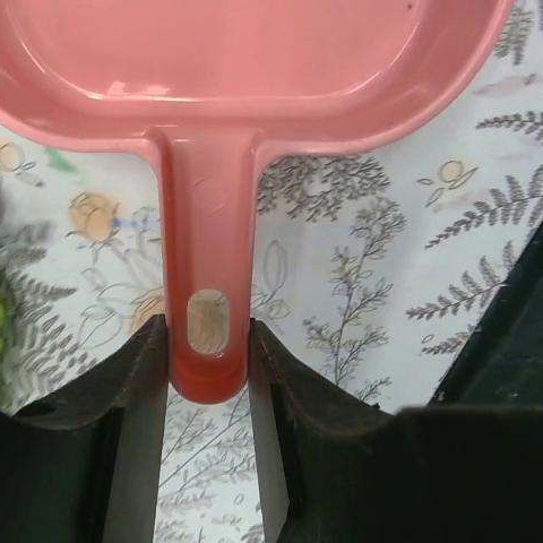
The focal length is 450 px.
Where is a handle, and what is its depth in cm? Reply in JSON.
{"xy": [207, 186], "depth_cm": 12.7}
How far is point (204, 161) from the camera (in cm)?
12.5
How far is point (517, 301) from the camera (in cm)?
17.2
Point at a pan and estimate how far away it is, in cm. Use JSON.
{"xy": [213, 89], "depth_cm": 14.4}
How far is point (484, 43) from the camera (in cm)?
10.5
